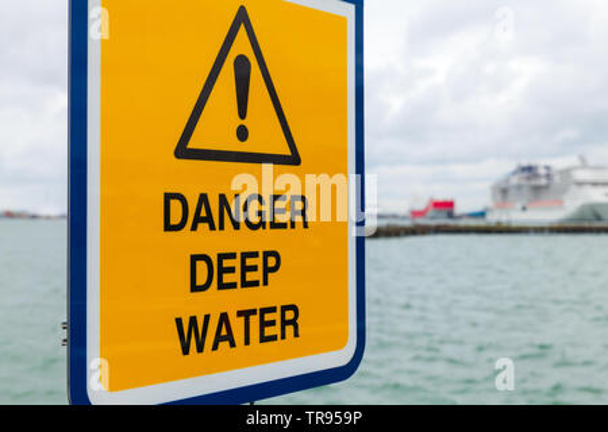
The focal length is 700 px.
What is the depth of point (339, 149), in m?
0.78
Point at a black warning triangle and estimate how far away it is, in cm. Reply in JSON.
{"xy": [207, 93], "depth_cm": 66.5}
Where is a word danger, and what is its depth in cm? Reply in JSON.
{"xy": [234, 212], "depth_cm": 68.1}
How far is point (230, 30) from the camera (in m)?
0.69
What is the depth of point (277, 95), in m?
0.72
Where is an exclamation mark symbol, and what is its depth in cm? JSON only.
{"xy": [242, 92], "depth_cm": 69.1}
